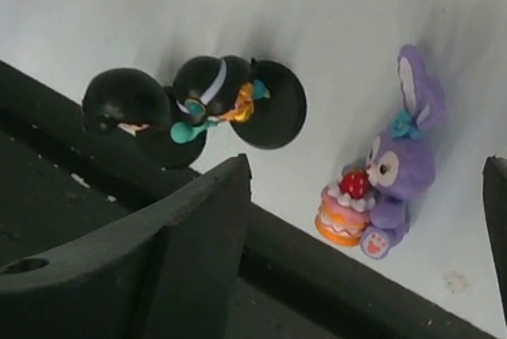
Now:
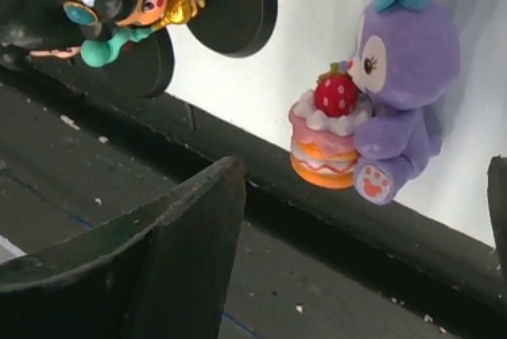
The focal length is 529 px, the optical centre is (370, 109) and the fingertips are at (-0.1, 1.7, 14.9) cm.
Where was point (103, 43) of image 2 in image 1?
[190, 127]
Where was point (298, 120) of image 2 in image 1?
[330, 198]
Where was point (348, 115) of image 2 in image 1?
[363, 199]
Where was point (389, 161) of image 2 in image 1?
[389, 230]
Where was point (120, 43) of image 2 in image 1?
[201, 129]
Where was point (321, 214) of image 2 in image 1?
[296, 278]
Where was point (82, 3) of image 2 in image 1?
[200, 101]
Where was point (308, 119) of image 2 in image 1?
[338, 198]
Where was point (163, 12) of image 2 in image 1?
[236, 113]
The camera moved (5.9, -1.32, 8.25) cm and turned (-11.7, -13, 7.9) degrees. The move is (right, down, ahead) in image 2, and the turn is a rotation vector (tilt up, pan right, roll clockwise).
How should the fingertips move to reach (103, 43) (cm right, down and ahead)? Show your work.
Same point in image 1: (190, 127)
Lens distortion: small
Without the rotation = (190, 127) rotated by (11.7, 13, -7.9) degrees = (312, 35)
Parallax in x = 312 - 103 = 209 px
Pixels from centre = 312 - 370 = -58 px
Depth = (focal length · move right - pixels from centre · move ahead) / parallax = (529 · 5.9 - (-58) · 8.25) / 209 = (3121.1 - (-478.5)) / 209 = 3599.6 / 209 = 17.2 cm
Right of the camera = (x - centre x) · depth / focal length = (103 - 370) · 17.2 / 529 = -8.7 cm
Down from the camera = (y - centre y) · depth / focal length = (43 - 109) · 17.2 / 529 = -2.1 cm
From the fingertips = (right, down, depth) - fingertips = (-8.7, -2.1, 17.2) - (-0.1, 1.7, 14.9) = (-8.6, -3.8, 2.3) cm
If I closed now, would that point be between the fingertips? no
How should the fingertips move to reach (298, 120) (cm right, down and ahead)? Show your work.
Same point in image 1: (330, 198)
Lens distortion: small
Without the rotation = (330, 198) rotated by (11.7, 13, -7.9) degrees = (456, 86)
Parallax in x = 456 - 298 = 158 px
Pixels from centre = 456 - 370 = 86 px
Depth = (focal length · move right - pixels from centre · move ahead) / parallax = (529 · 5.9 - 86 · 8.25) / 158 = (3121.1 - 709.5) / 158 = 2411.6 / 158 = 15.3 cm
Right of the camera = (x - centre x) · depth / focal length = (298 - 370) · 15.3 / 529 = -2.1 cm
Down from the camera = (y - centre y) · depth / focal length = (120 - 109) · 15.3 / 529 = 0.3 cm
From the fingertips = (right, down, depth) - fingertips = (-2.1, 0.3, 15.3) - (-0.1, 1.7, 14.9) = (-2.0, -1.4, 0.4) cm
If I closed now, would that point be between the fingertips? maybe
